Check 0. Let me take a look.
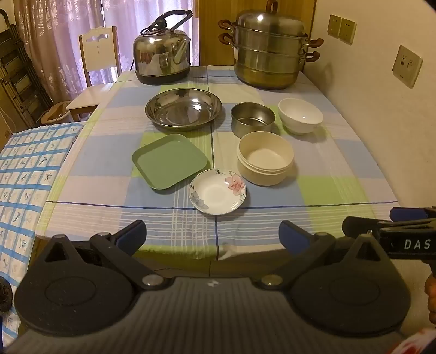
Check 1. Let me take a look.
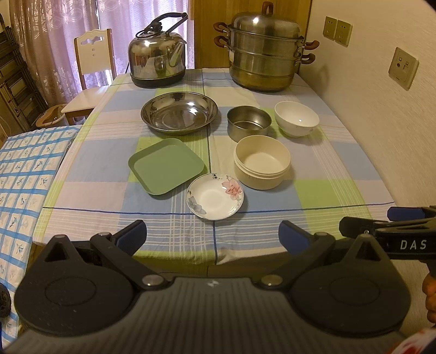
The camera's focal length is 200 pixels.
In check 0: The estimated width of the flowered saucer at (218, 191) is 102 millimeters.
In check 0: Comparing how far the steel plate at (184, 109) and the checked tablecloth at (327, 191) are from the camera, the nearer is the checked tablecloth.
